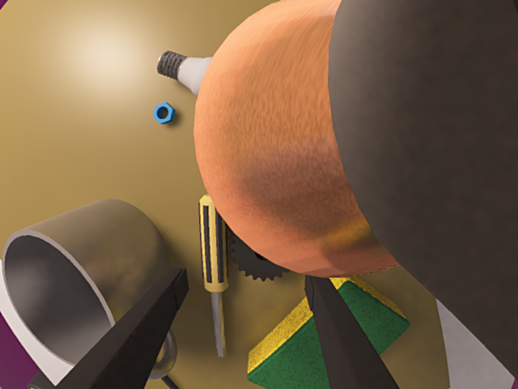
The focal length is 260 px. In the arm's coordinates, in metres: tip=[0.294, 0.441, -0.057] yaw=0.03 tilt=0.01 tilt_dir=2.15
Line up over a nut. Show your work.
Nut: pixel (159, 110)
Going straight down, the gripper lands at: (249, 251)
Offset right in the image ≈ -0.060 m
Offset up in the image ≈ 0.090 m
Image right, in the arm's axes = (cos(yaw), sin(yaw)) = (cos(0.03), sin(0.03)) = (1.000, 0.030)
Image up, in the arm's axes = (-sin(yaw), cos(yaw)) = (-0.030, 1.000)
Move = offset right × image right + offset up × image up = -0.060 × (1.000, 0.030) + 0.090 × (-0.030, 1.000) = (-0.063, 0.088) m
New position = tip + move = (0.294, 0.441) + (-0.063, 0.088) = (0.231, 0.529) m
Length of the move = √((-0.063)² + 0.088²) = 0.108 m
Already lined up (within 0.02 m)? 0.108 ≥ 0.02, so no
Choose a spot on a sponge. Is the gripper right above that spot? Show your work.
Sponge: pixel (299, 344)
Going straight down, the gripper lands at: (249, 251)
Offset right in the image ≈ 0.032 m
Offset up in the image ≈ -0.067 m
Image right, in the arm's axes = (cos(yaw), sin(yaw)) = (cos(0.03), sin(0.03)) = (1.000, 0.030)
Image up, in the arm's axes = (-sin(yaw), cos(yaw)) = (-0.030, 1.000)
Move = offset right × image right + offset up × image up = 0.032 × (1.000, 0.030) + (-0.067) × (-0.030, 1.000) = (0.034, -0.066) m
New position = tip + move = (0.294, 0.441) + (0.034, -0.066) = (0.328, 0.375) m
Length of the move = √(0.034² + (-0.066)²) = 0.074 m
Lined up (within 0.02 m)? 0.074 ≥ 0.02, so no
